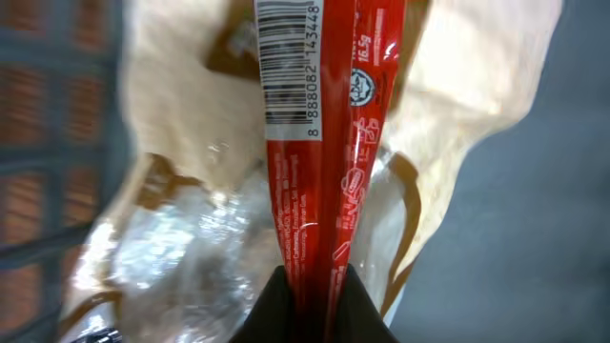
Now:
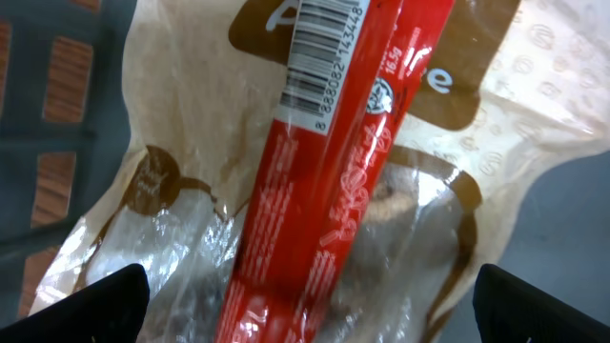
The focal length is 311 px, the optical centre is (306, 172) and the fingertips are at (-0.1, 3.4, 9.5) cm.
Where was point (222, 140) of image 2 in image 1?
[205, 143]
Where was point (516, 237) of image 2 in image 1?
[454, 202]
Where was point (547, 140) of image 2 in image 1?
[462, 119]
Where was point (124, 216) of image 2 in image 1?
[135, 214]
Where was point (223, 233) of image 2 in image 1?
[217, 219]
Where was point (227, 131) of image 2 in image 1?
[208, 135]
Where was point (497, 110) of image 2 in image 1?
[416, 97]
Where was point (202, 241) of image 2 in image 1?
[198, 227]
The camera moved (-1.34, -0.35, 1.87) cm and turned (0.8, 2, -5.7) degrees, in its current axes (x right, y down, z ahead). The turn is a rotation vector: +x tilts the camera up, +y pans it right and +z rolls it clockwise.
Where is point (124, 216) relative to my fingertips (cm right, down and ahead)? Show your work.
Same point in image 1: (135, 214)
Lens distortion: small
Corrected for the turn = (135, 214) rotated by (-0.8, -2, 5.7) degrees = (117, 201)
Parallax in y = 201 − 216 = -15 px
Pixels from centre = 201 − 172 = 29 px
Depth = (focal length × move down − pixels from centre × move ahead) / parallax = (311 × (-0.35) − 29 × 1.87) / (-15) = (-108.85 − 54.23) / (-15) = -163.08 / (-15) = 10.9 cm
Right of the camera = (x − centre x) × depth / focal length = (124 − 306) × 10.9 / 311 = -6.4 cm
Down from the camera = (y − centre y) × depth / focal length = (216 − 172) × 10.9 / 311 = 1.5 cm
Offset = (right, down, depth) − fingertips = (-6.4, 1.5, 10.9) − (-0.1, 3.4, 9.5) = (-6.3, -1.9, 1.4) cm
Would closing now pinch that exact spot? no
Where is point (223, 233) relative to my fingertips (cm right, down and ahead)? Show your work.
Same point in image 1: (217, 219)
Lens distortion: small
Corrected for the turn = (217, 219) rotated by (-0.8, -2, 5.7) degrees = (200, 214)
Parallax in x = 200 − 223 = -23 px
Pixels from centre = 200 − 306 = -106 px
Depth = (focal length × move right − pixels from centre × move ahead) / parallax = (311 × (-1.34) − (-106) × 1.87) / (-23) = (-416.74 − (-198.22)) / (-23) = -218.52 / (-23) = 9.5 cm
Right of the camera = (x − centre x) × depth / focal length = (223 − 306) × 9.5 / 311 = -2.5 cm
Down from the camera = (y − centre y) × depth / focal length = (233 − 172) × 9.5 / 311 = 1.9 cm
Offset = (right, down, depth) − fingertips = (-2.5, 1.9, 9.5) − (-0.1, 3.4, 9.5) = (-2.4, -1.5, 0.0) cm
Would closing now pinch that exact spot? maybe
